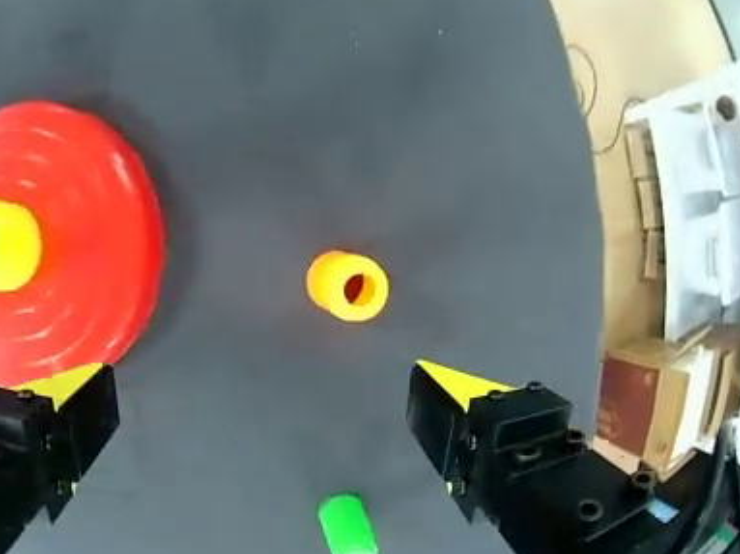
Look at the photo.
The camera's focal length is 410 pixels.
Find the distance between the green cylinder at 346,535 and the camera. (in mm) Reply in plain English. I'd say 197 millimetres.
Please tell me the depth of the point at 138,29 as seen from the camera. (in mm) Reply in plain English. Estimated at 181 millimetres.
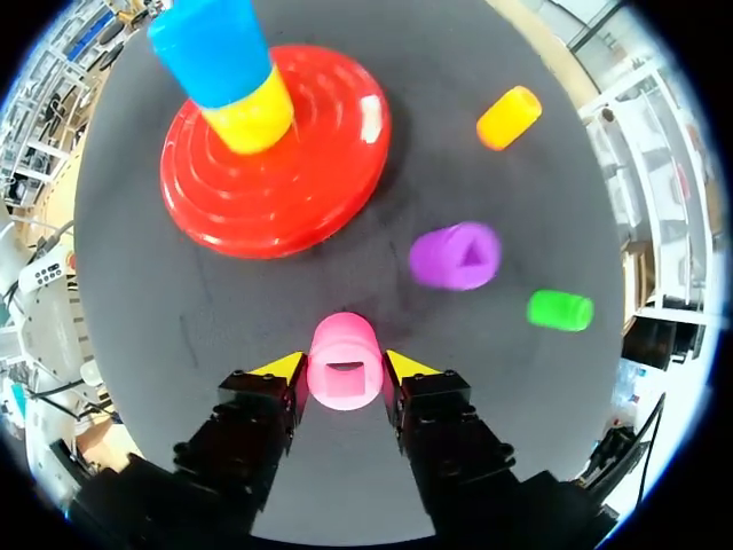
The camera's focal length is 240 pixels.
Find the distance between the point at 250,354 and the camera. (in mm) Reply in plain English. I'd say 154 millimetres.
Please tell me the depth of the point at 451,116 as seen from the camera. (in mm) Reply in plain English. Estimated at 154 millimetres.
